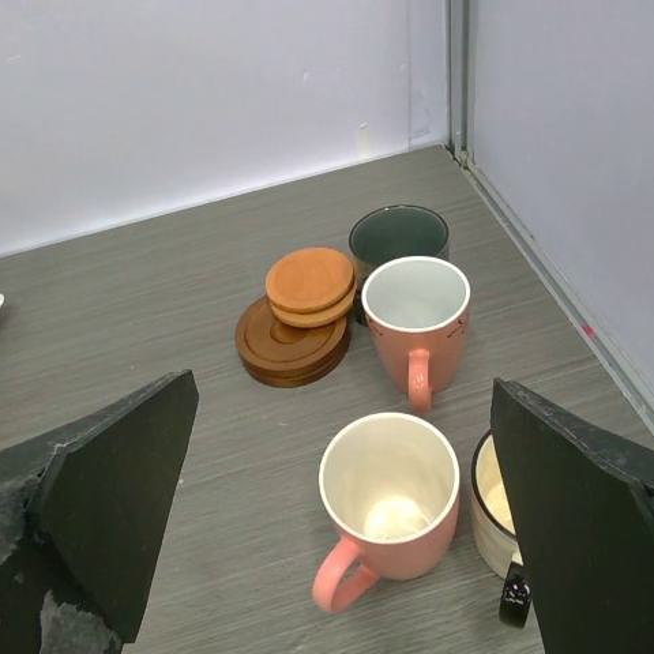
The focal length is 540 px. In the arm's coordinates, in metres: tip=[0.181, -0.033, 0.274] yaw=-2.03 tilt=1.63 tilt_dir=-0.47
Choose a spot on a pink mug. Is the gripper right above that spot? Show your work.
Pink mug: pixel (388, 480)
Where the gripper would land: (415, 635)
Offset right in the picture: about -0.008 m
Offset up in the picture: about 0.086 m
Picture right, in the arm's axes = (cos(yaw), sin(yaw)) = (cos(-2.03), sin(-2.03)) = (-0.443, -0.896)
Picture up, in the arm's axes = (-sin(yaw), cos(yaw)) = (0.896, -0.443)
Move = offset right * picture right + offset up * picture up = -0.008 * (-0.443, -0.896) + 0.086 * (0.896, -0.443) = (0.081, -0.031) m
New position = tip + move = (0.181, -0.033) + (0.081, -0.031) = (0.262, -0.064) m
Distance to move = sqrt(0.081^2 + (-0.031)^2) = 0.087 m
Lined up (within 0.02 m)? 0.087 >= 0.02, so no
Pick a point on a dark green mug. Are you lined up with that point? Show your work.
Dark green mug: pixel (399, 230)
Where the gripper would land: (415, 635)
Offset right in the picture: about 0.016 m (as if seen from straight overhead; perspective puts the point's pixel left of the landing spot)
Offset up in the picture: about 0.326 m
Picture right, in the arm's axes = (cos(yaw), sin(yaw)) = (cos(-2.03), sin(-2.03)) = (-0.443, -0.896)
Picture up, in the arm's axes = (-sin(yaw), cos(yaw)) = (0.896, -0.443)
Move = offset right * picture right + offset up * picture up = 0.016 * (-0.443, -0.896) + 0.326 * (0.896, -0.443) = (0.285, -0.159) m
New position = tip + move = (0.181, -0.033) + (0.285, -0.159) = (0.466, -0.192) m
Distance to move = sqrt(0.285^2 + (-0.159)^2) = 0.326 m
Lined up (within 0.02 m)? 0.326 >= 0.02, so no
